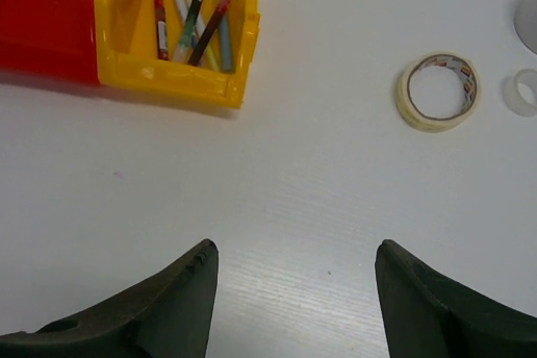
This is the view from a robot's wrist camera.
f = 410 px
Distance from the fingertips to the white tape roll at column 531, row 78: 43 cm.
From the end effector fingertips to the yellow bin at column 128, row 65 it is 26 cm.
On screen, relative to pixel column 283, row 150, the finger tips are lower.
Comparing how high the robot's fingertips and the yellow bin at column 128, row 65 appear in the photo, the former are lower.
